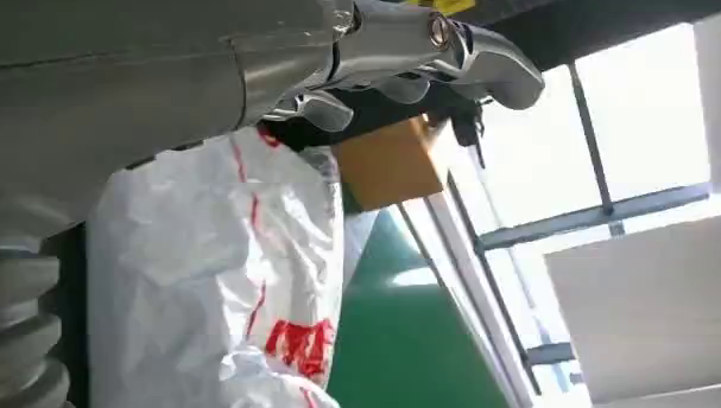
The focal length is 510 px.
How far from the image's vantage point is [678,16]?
13.87 inches

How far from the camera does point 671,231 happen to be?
2994 mm

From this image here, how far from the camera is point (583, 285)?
332.5cm

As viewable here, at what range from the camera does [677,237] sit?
118.06 inches

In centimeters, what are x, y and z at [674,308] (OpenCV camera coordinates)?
(212.9, 71.4, 320.8)

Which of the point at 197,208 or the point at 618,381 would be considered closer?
the point at 197,208

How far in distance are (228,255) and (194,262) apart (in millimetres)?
20

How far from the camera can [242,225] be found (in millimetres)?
311

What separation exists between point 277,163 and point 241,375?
0.534 ft

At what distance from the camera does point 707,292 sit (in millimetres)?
3093

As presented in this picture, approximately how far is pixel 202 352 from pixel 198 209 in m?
0.084

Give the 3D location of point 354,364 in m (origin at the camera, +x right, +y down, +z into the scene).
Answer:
(-0.006, 0.172, 0.539)

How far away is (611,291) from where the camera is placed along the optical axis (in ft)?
10.769

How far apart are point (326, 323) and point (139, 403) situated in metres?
0.133

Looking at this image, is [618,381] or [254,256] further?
[618,381]

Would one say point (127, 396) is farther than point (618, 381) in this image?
No

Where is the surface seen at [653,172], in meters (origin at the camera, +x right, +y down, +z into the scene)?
(1.774, -0.193, 2.905)

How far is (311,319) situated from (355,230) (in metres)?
0.311

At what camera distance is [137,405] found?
0.838ft

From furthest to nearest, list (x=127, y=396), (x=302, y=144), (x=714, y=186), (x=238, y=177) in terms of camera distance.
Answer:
1. (x=714, y=186)
2. (x=302, y=144)
3. (x=238, y=177)
4. (x=127, y=396)

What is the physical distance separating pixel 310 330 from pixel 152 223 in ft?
0.406

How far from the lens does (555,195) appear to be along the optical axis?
124.52 inches

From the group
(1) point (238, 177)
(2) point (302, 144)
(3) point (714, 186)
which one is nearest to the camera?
(1) point (238, 177)
